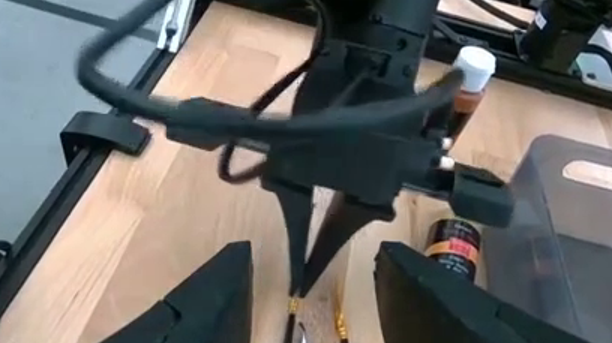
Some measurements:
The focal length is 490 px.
How wide is the white cap seen at (474,60), so I know how far to open the claw? (in centimeters) Round it. Format: JSON
Answer:
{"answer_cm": 3}
